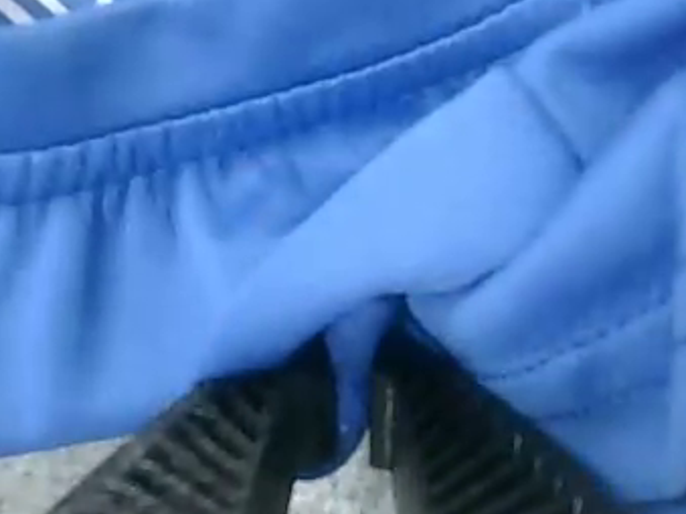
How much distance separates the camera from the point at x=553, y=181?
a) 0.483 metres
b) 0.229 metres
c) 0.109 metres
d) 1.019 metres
c)
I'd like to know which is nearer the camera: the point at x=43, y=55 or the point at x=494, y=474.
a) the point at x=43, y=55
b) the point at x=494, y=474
b)
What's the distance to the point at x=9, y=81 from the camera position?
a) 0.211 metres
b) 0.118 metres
b)
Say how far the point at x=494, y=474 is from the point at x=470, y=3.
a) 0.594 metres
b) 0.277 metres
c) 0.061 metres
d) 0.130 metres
c)
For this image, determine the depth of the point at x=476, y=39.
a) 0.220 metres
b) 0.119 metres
b)
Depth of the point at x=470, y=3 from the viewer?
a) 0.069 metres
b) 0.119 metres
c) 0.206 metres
b)
